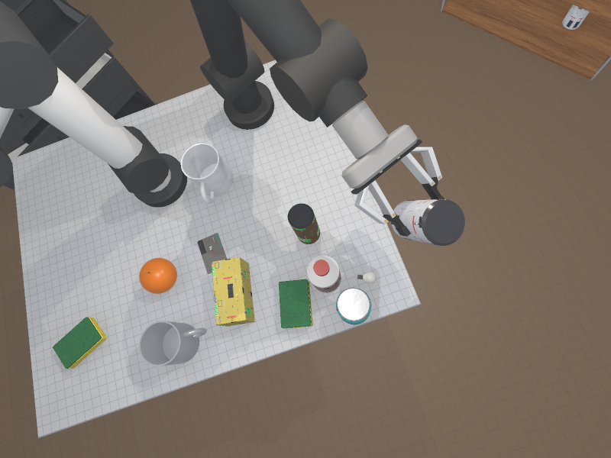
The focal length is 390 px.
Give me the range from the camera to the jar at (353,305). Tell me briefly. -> 73.4 cm.
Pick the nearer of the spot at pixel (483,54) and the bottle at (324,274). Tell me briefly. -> The bottle at (324,274) is closer.
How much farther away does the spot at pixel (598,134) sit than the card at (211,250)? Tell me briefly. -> 86.5 cm more distance.
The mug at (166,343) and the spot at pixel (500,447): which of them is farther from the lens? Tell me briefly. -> the spot at pixel (500,447)
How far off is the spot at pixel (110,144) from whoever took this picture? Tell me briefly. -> Estimated at 72.5 cm.
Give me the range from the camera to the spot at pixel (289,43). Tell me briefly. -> Looks like 50.4 cm.
